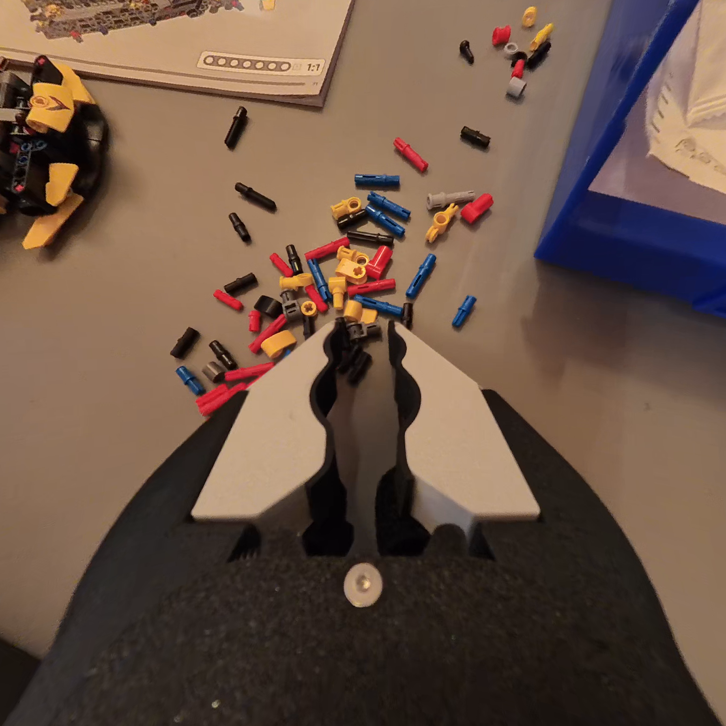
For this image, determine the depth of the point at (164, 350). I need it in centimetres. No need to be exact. About 16 cm
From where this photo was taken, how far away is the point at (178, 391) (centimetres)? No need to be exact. About 16 cm
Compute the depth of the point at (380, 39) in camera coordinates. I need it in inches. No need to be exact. About 8 in
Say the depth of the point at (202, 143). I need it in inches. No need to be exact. About 7 in
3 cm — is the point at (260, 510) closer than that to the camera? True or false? False
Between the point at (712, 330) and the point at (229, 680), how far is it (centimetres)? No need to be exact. About 21 cm
